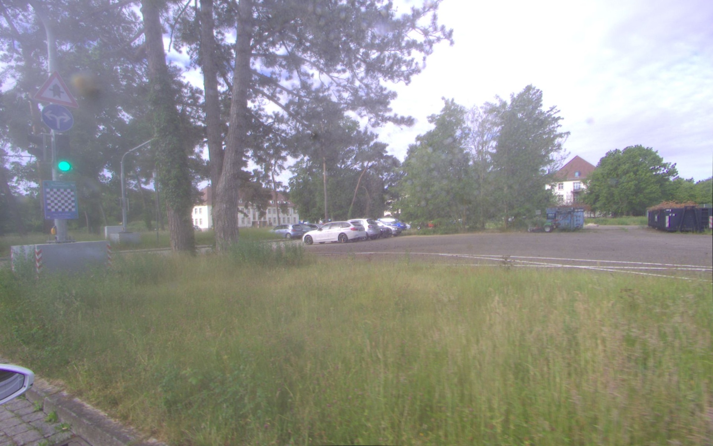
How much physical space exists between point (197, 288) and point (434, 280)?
440cm

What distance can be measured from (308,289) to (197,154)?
6333 cm

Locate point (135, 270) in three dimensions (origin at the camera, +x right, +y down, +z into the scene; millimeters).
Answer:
(-4562, 811, 7523)

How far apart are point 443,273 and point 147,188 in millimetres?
80712

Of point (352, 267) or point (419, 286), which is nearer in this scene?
point (419, 286)

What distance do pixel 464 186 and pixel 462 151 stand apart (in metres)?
2.63

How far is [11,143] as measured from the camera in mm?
23573

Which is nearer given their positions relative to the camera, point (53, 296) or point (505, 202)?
point (53, 296)

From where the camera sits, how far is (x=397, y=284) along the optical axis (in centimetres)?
627

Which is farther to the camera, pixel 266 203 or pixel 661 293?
pixel 266 203

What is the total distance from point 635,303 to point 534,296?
1.14 m

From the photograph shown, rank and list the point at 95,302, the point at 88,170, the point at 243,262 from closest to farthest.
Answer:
the point at 95,302, the point at 243,262, the point at 88,170

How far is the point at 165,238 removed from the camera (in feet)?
91.0

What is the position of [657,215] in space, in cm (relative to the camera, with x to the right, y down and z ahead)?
(2205, -98, 2672)

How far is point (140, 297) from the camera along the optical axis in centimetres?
590

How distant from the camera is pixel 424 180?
2849 cm

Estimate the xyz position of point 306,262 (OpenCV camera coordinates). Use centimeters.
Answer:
(-125, 79, 909)

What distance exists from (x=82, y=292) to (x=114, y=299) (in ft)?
1.52

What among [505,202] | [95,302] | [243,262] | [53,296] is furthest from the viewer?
[505,202]

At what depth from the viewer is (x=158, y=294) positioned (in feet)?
20.4

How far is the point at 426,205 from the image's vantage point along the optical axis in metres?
31.4

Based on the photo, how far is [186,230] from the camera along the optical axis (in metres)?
11.3

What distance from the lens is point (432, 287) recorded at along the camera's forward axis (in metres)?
5.72
